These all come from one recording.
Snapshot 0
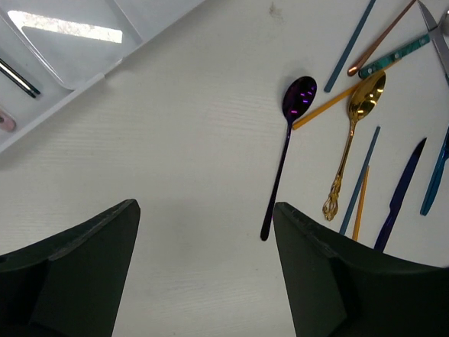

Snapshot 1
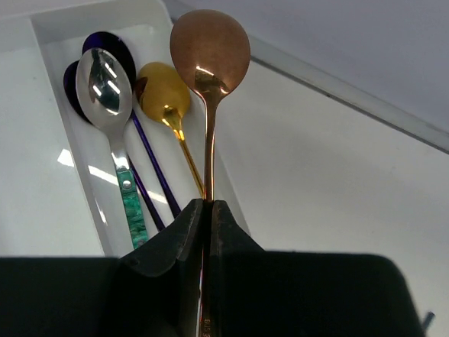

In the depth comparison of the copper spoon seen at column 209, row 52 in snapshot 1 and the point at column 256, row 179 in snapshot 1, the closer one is the copper spoon seen at column 209, row 52 in snapshot 1.
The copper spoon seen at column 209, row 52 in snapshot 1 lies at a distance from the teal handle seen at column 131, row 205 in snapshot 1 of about 0.14 m.
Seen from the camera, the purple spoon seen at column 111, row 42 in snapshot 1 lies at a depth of 0.25 m.
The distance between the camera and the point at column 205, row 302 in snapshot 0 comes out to 0.37 m.
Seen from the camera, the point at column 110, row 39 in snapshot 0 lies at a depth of 0.28 m.
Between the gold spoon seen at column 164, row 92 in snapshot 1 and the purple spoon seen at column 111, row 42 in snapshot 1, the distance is 0.06 m.
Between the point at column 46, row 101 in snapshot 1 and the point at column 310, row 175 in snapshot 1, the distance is 0.24 m.
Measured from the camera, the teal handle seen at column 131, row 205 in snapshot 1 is 0.23 m away.
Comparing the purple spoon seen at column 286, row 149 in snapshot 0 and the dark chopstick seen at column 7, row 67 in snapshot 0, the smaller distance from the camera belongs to the dark chopstick.
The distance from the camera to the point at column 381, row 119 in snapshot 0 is 0.42 m.
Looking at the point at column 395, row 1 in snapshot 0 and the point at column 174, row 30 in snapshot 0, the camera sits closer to the point at column 174, row 30 in snapshot 0.
